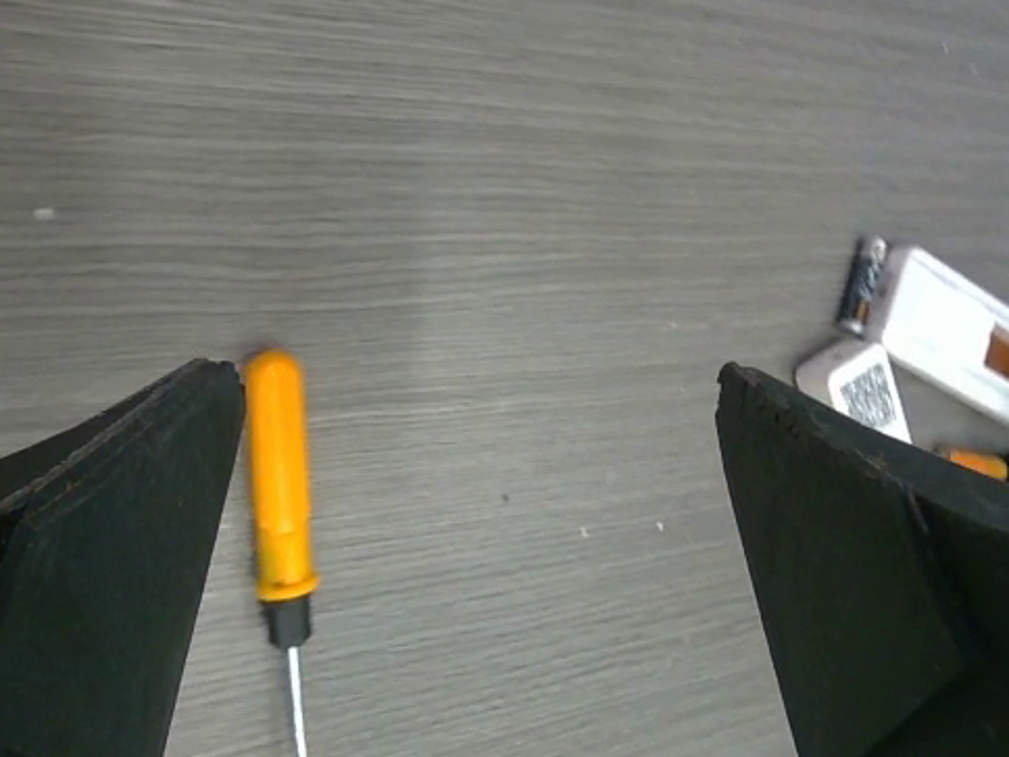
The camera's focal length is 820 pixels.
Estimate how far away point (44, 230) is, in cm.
22.6
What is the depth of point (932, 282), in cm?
35.3
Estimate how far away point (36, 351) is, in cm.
22.6
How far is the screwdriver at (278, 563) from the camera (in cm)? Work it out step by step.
Physical span ≈ 1.5 cm
Endpoints: (260, 565), (312, 562)
Span in pixels = sqrt((312 - 260)^2 + (565 - 562)^2) = 52 px
Depth = focal length * physical span / span in pixels = 820 * 1.5 / 52 = 23.7 cm
